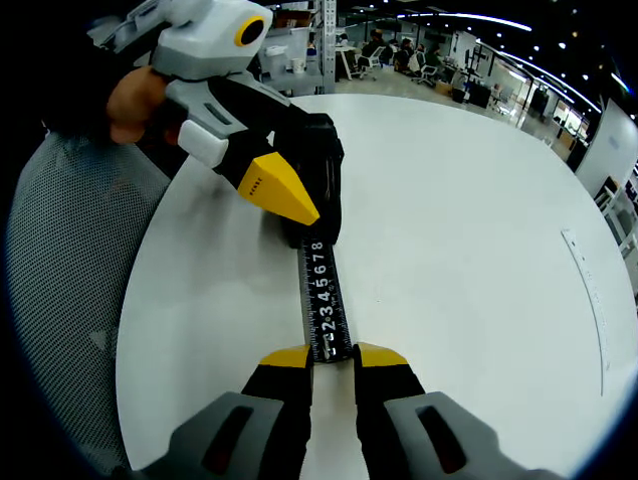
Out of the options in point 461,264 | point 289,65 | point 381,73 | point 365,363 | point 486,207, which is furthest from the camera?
point 381,73

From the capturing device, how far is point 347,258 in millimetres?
162

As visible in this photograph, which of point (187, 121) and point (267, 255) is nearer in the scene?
point (187, 121)

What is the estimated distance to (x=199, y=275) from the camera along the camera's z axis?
159mm

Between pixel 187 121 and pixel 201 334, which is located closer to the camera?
pixel 187 121

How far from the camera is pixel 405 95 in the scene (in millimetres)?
2507

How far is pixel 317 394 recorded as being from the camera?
0.346 ft

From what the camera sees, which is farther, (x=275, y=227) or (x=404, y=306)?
(x=275, y=227)

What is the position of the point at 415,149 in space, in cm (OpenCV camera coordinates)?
(13.3, -12.7, 25.6)

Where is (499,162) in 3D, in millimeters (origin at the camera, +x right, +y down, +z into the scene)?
(315, -140, 255)

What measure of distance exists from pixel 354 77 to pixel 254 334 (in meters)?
4.308

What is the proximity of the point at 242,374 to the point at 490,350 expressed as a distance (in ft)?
0.593

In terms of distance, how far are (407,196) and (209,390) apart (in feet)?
0.788

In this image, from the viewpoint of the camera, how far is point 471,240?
0.541ft

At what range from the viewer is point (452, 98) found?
272.3 centimetres

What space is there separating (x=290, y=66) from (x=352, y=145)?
95.3 centimetres

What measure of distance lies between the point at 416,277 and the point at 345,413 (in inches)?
4.30

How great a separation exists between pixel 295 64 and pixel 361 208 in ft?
3.396

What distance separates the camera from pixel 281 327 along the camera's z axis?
0.133m

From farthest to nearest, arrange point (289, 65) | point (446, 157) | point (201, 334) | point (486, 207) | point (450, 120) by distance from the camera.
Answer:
point (289, 65)
point (450, 120)
point (446, 157)
point (486, 207)
point (201, 334)

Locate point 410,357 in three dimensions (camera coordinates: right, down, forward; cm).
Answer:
(5.9, 7.6, 11.4)

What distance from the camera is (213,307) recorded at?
0.465ft

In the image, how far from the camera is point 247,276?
15.7cm
